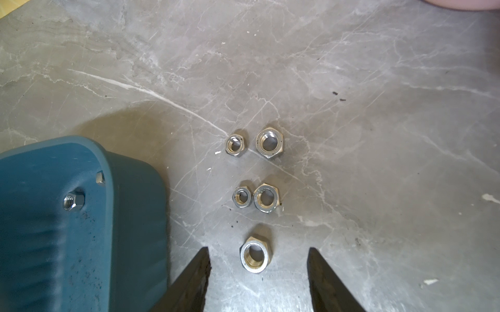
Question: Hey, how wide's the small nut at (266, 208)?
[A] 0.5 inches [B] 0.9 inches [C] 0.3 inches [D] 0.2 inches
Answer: B

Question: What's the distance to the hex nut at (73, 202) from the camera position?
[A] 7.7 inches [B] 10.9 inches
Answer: A

